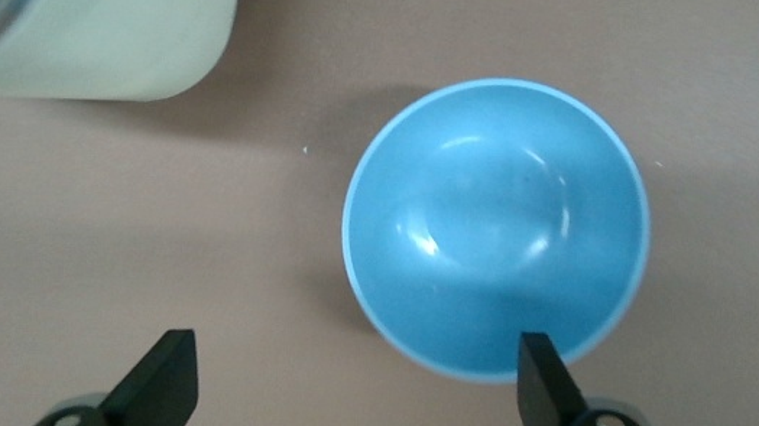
**How far must the end effector travel sideways and vertically to aim directly at the blue bowl located at [495, 214]? Use a full sentence.**
For a straight-on approach to the blue bowl located at [495, 214], shift the end effector 2.5 inches to the right and 0.8 inches up.

**What is the remaining forward travel for the fingers to reach the blue bowl located at [495, 214]? Use a full sentence.**
In the gripper's forward direction, the gap from the tips to the blue bowl located at [495, 214] measures 4.9 inches.

